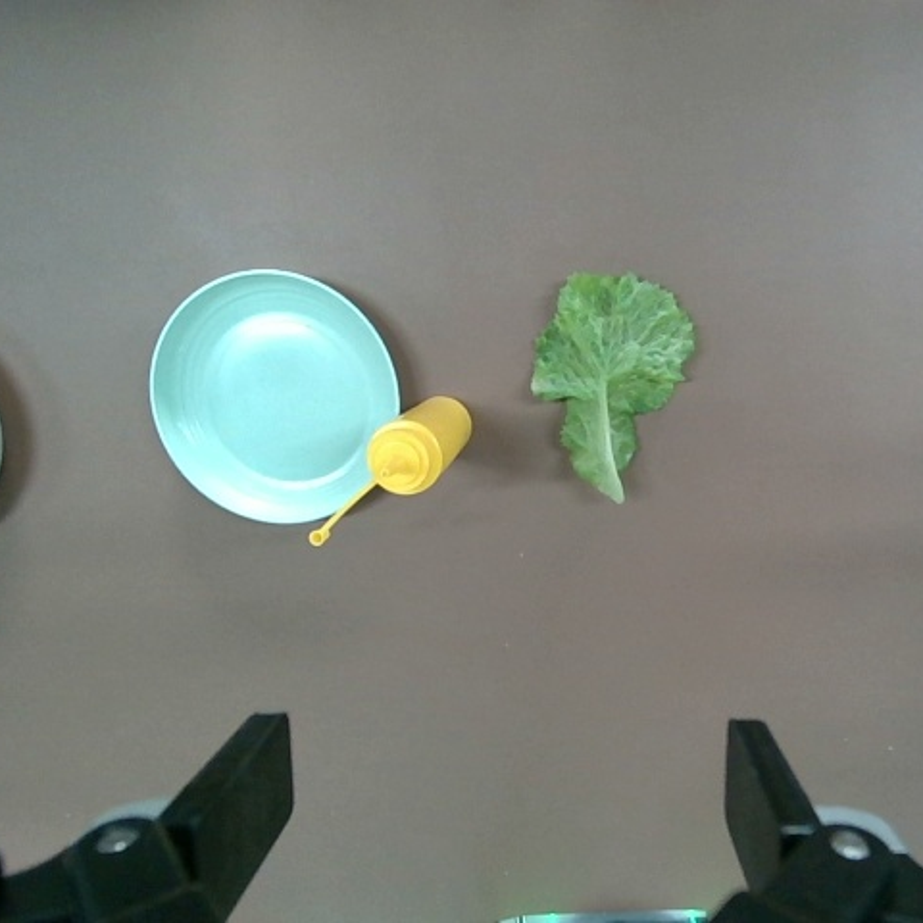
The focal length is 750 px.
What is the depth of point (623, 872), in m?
0.687
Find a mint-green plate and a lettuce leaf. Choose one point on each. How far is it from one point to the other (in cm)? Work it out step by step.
Mint-green plate: pixel (272, 374), depth ≈ 59.4 cm
Lettuce leaf: pixel (612, 350), depth ≈ 56.8 cm
Difference across the image ≈ 27.1 cm
Depth difference = 59.4 − 56.8 = 2.6 cm
Straight-line distance = √(difference across the image² + depth difference²) = √(27.1² + 2.6²) = 27.2 cm
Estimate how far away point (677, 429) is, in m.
0.598
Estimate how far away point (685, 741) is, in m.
0.655
